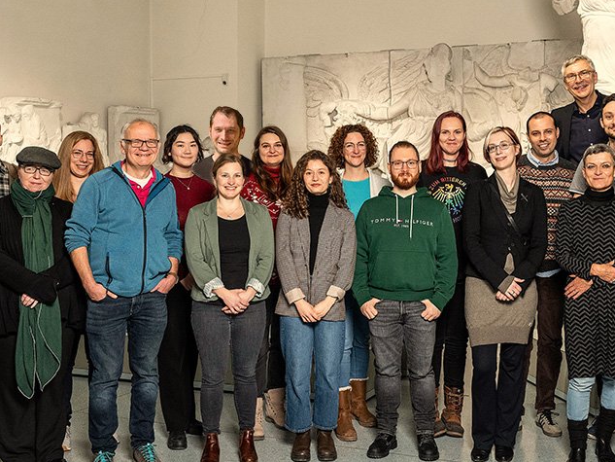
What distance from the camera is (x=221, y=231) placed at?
4320 mm

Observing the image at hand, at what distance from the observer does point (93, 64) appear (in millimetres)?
10334

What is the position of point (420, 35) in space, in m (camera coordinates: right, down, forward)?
(1.24, -2.15, 10.22)

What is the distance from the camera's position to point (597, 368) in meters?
4.15

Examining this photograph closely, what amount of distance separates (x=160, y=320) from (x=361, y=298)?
93 cm

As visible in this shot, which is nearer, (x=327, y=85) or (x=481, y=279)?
(x=481, y=279)

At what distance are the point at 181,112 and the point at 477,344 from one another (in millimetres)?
7260

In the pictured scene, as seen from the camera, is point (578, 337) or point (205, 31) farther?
point (205, 31)

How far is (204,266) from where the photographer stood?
14.1 ft

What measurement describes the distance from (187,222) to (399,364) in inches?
47.3

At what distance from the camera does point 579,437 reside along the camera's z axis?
13.8 ft

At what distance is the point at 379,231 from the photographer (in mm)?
4400

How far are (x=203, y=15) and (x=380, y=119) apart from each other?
242 centimetres

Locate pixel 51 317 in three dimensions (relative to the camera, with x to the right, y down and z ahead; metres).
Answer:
(-1.11, 0.38, 4.25)

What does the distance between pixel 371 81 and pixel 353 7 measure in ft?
3.39

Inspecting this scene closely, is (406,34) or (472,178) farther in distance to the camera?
(406,34)

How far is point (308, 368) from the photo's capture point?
14.7ft

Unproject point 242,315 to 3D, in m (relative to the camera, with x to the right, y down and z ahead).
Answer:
(-0.29, 0.39, 4.36)

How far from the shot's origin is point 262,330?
14.5 feet

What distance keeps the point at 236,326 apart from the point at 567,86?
2251 millimetres

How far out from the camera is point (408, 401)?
18.2 ft
